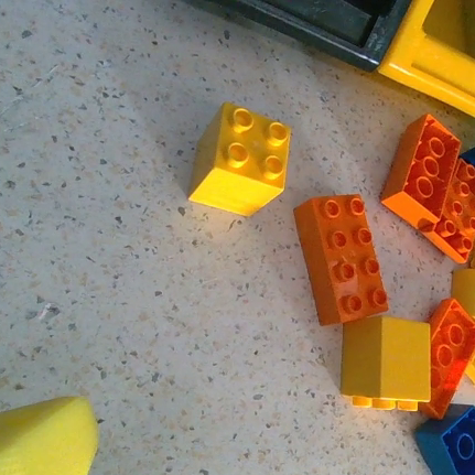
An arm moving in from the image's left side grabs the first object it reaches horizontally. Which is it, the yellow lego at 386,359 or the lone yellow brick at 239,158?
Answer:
the lone yellow brick
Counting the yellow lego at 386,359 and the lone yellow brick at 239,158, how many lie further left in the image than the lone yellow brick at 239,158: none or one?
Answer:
none
